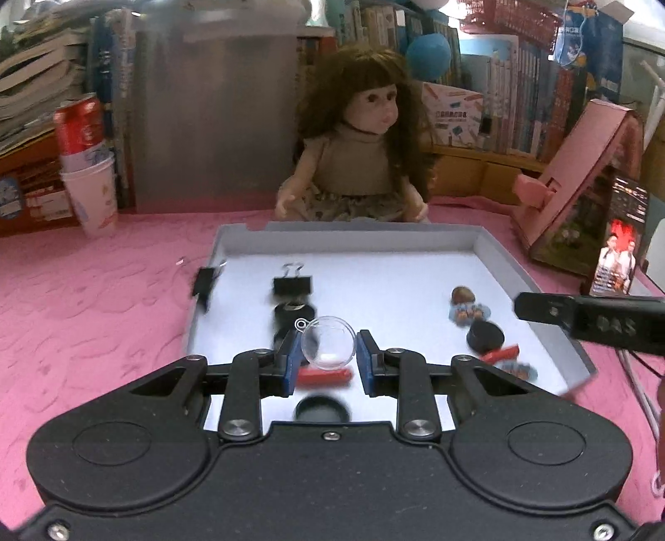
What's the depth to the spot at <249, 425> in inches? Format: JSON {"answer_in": 2.4}
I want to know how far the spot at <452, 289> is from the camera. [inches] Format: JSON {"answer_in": 11.8}
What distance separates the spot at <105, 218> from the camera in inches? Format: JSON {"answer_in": 12.7}
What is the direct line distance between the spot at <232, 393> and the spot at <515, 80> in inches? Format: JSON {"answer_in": 23.7}
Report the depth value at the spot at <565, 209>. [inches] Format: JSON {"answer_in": 12.1}
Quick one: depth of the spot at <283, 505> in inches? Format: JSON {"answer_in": 1.5}
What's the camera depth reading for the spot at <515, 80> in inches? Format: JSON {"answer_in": 16.1}
